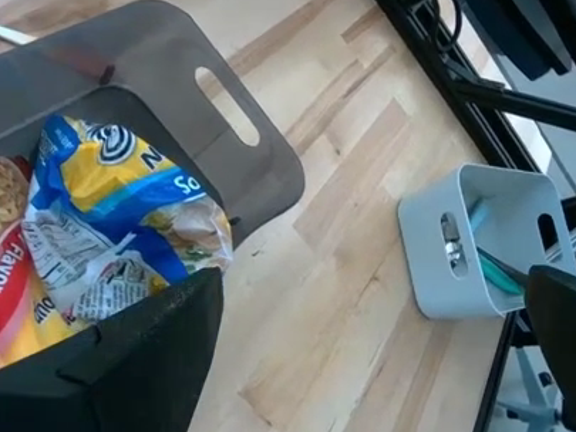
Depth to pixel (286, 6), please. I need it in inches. 17.0 in
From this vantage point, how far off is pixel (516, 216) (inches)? 20.6 in
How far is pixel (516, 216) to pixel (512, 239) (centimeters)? 2.8 cm
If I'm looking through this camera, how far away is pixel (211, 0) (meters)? 0.382 m
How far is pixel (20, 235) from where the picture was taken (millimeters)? 193 mm
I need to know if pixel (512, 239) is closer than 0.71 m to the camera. Yes
